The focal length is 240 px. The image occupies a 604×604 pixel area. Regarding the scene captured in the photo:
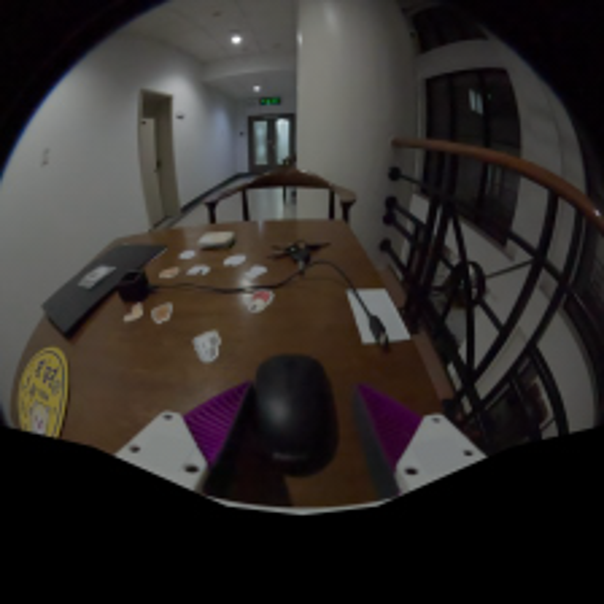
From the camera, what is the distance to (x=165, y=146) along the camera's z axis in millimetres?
2473

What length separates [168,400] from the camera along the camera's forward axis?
18.4 cm

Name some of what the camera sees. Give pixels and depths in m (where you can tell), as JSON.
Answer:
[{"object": "black mouse", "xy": [292, 413]}, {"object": "long wooden table", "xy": [149, 365], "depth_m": 0.214}, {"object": "white sheet", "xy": [378, 314]}, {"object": "dark laptop", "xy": [101, 279]}, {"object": "curved wooden handrail", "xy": [502, 157]}, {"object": "round yellow disc", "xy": [41, 389]}]

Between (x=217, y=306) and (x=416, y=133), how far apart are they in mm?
1592

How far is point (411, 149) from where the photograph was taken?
114.6 centimetres

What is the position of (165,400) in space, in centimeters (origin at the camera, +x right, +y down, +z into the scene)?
(-13.1, 9.5, 18.4)

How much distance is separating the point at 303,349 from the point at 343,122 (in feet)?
4.424

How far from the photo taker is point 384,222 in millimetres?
1365

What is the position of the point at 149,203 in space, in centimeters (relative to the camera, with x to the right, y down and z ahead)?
(-220.1, -140.6, 264.9)

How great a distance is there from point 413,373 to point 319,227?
41.2 centimetres

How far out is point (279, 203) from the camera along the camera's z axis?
3.794m

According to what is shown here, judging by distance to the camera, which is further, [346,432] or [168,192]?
[168,192]

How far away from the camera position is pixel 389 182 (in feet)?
3.959

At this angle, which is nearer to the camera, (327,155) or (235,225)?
(235,225)

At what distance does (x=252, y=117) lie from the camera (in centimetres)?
499.0

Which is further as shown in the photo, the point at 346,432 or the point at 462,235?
the point at 462,235

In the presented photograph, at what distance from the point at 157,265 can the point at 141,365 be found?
25.4cm

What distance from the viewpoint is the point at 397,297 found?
140.5cm
